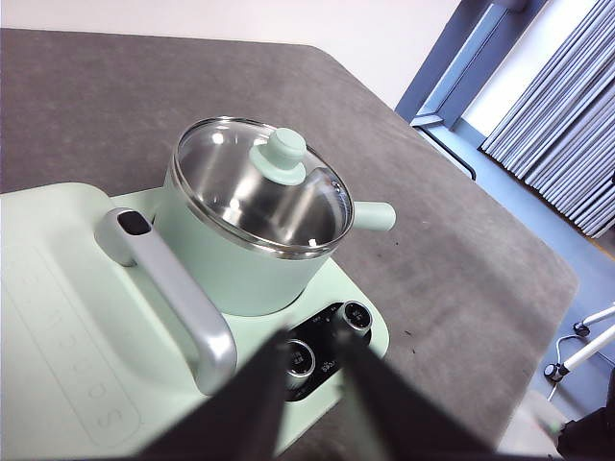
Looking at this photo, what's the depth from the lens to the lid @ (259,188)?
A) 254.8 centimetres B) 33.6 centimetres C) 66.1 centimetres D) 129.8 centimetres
B)
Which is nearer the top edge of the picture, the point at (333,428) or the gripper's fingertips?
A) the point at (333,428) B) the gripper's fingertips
B)
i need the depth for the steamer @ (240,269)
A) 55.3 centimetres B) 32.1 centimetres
B)
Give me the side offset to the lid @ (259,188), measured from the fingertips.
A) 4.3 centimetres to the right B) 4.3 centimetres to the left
B)
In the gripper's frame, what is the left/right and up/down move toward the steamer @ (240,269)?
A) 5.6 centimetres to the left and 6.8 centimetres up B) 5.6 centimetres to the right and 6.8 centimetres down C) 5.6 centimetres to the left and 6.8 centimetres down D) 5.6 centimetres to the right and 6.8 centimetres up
C)
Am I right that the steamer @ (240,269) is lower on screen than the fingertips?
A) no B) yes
A)
